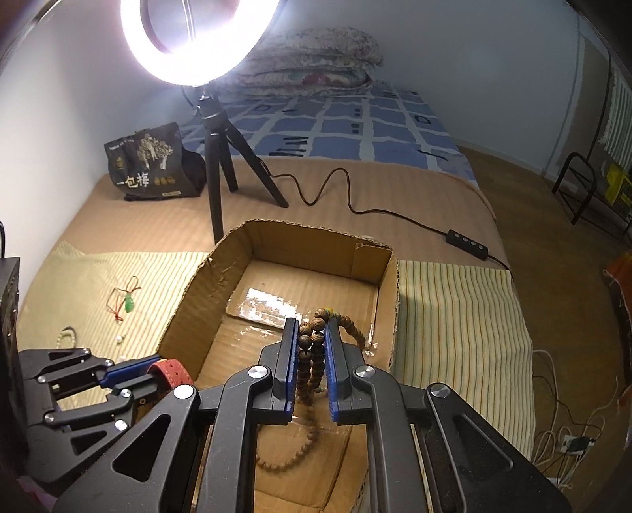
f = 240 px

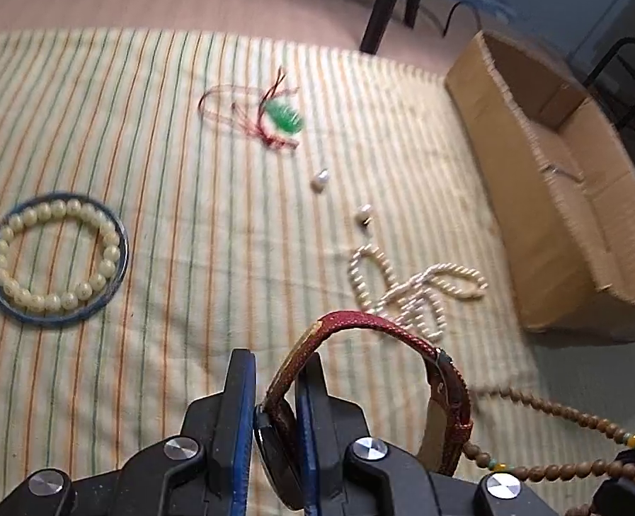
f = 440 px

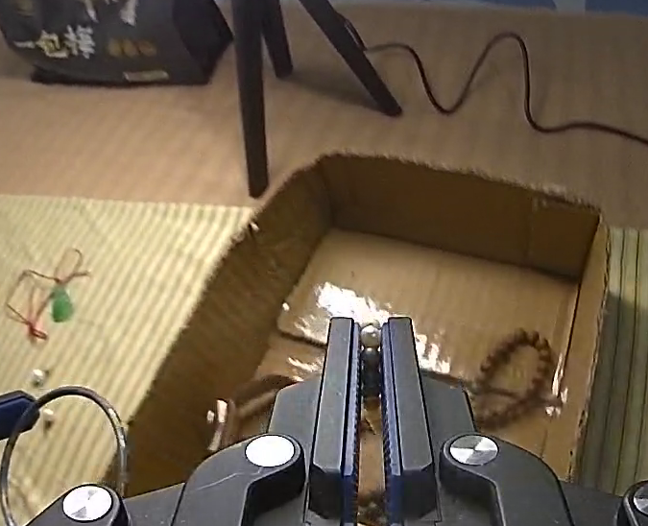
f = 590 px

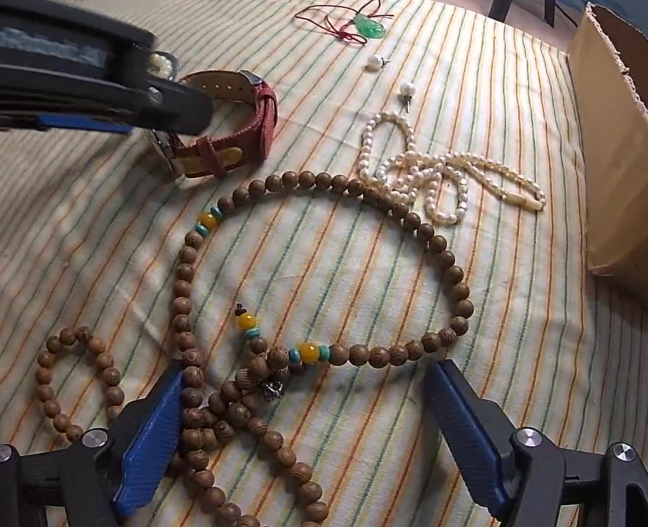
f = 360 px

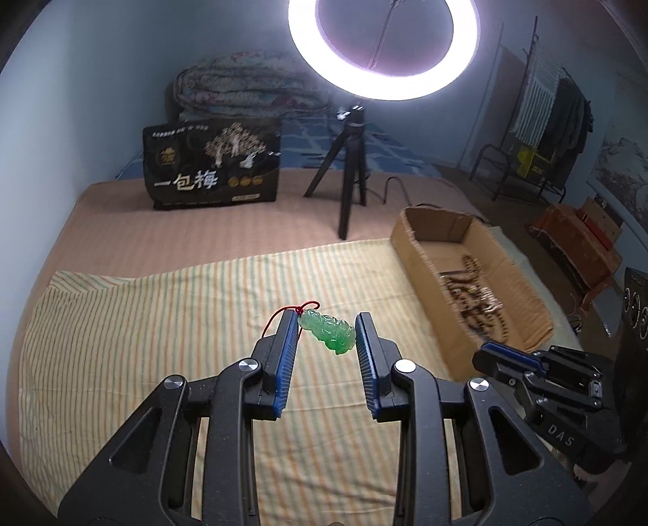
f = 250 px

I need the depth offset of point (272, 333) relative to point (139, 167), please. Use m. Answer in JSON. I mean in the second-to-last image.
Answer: {"estimate_m": -0.030}
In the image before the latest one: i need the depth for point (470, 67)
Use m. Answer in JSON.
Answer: {"estimate_m": 0.198}
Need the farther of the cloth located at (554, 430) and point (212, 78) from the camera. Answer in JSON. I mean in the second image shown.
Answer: {"estimate": "point (212, 78)"}
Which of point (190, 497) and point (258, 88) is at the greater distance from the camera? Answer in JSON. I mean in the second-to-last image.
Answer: {"estimate": "point (258, 88)"}
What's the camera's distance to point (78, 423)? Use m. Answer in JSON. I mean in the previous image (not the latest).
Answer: {"estimate_m": 0.096}
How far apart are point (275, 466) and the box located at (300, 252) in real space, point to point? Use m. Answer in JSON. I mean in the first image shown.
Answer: {"estimate_m": 0.216}
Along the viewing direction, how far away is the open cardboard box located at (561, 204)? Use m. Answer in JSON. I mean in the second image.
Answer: {"estimate_m": 0.222}
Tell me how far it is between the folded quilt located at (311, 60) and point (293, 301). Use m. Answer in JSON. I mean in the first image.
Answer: {"estimate_m": 0.944}
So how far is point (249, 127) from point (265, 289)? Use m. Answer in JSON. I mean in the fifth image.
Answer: {"estimate_m": 0.251}
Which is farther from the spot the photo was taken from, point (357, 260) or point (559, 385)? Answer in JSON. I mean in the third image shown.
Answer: {"estimate": "point (357, 260)"}
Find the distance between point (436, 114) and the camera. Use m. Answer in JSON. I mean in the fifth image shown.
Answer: {"estimate_m": 1.576}
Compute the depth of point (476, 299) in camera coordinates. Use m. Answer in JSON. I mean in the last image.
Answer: {"estimate_m": 0.314}
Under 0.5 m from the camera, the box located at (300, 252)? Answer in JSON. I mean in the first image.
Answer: {"estimate": true}
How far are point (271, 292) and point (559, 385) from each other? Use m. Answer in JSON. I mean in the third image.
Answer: {"estimate_m": 0.159}
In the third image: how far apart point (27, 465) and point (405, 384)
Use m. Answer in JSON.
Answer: {"estimate_m": 0.305}
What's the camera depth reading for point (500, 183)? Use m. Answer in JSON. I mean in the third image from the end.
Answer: {"estimate_m": 0.283}
